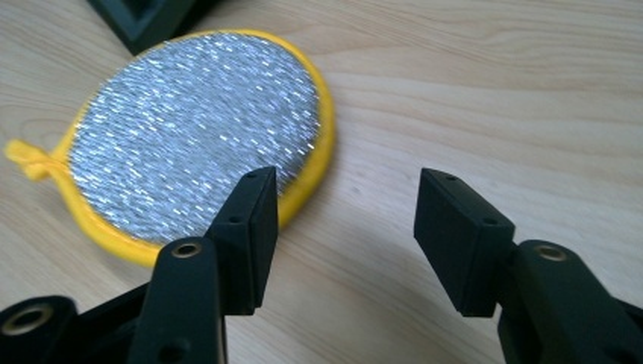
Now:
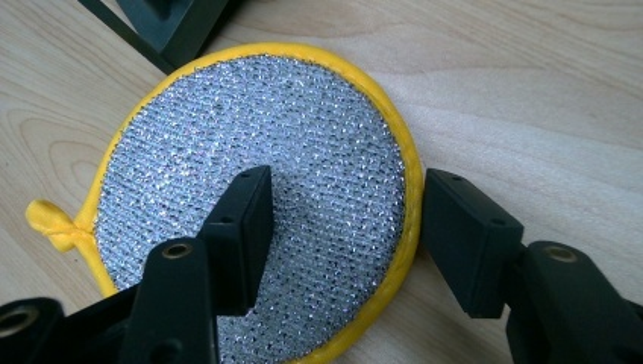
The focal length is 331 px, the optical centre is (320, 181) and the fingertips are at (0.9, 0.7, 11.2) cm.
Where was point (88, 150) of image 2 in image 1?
[59, 124]
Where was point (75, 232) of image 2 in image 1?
[49, 162]
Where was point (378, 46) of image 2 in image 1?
[301, 39]
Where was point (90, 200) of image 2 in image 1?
[65, 140]
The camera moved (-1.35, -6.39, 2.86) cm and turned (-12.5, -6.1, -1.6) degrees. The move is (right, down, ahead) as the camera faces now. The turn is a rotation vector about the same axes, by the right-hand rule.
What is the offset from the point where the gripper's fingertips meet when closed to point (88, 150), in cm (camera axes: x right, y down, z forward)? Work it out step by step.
Match in image 1: (59, 124)
Lens distortion: small
Without the rotation = (59, 124) rotated by (12.5, 6.1, 1.6) degrees = (100, 46)
Disparity in y = 46 - 150 = -104 px
Pixels from centre = 46 - 181 = -135 px
Depth = (focal length · move down - pixels from centre · move ahead) / disparity = (331 · (-6.39) - (-135) · 2.86) / (-104) = (-2115.09 - (-386.1)) / (-104) = -1728.99 / (-104) = 16.6 cm
Right of the camera ≈ -11.8 cm
Down from the camera ≈ -1.6 cm
Offset = (right, down, depth) - fingertips = (-11.8, -1.6, 16.6) - (0.9, 0.7, 11.2) = (-12.7, -2.3, 5.4) cm
Would the fingertips close on that exact spot? no
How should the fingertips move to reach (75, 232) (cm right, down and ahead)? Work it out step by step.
Match in image 1: (49, 162)
Lens distortion: small
Without the rotation = (49, 162) rotated by (12.5, 6.1, 1.6) degrees = (96, 85)
Disparity in y = 85 - 232 = -147 px
Pixels from centre = 85 - 181 = -96 px
Depth = (focal length · move down - pixels from centre · move ahead) / disparity = (331 · (-6.39) - (-96) · 2.86) / (-147) = (-2115.09 - (-274.56)) / (-147) = -1840.53 / (-147) = 12.5 cm
Right of the camera ≈ -9.4 cm
Down from the camera ≈ 2.0 cm
Offset = (right, down, depth) - fingertips = (-9.4, 2.0, 12.5) - (0.9, 0.7, 11.2) = (-10.3, 1.3, 1.3) cm
Would the fingertips close on that exact spot? no
